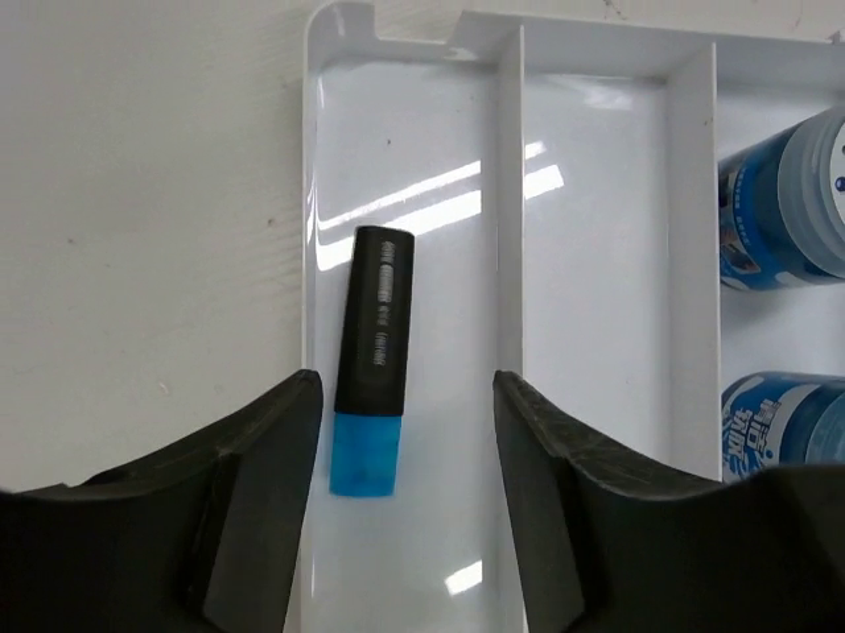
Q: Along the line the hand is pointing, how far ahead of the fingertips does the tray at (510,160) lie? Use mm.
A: 101
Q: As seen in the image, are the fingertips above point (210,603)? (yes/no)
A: Yes.
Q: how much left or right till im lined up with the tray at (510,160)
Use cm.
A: right: 4.0
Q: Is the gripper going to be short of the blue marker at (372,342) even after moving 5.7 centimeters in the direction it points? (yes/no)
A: No.
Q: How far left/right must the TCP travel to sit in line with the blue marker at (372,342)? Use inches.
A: left: 0.6
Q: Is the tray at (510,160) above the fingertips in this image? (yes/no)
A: Yes.
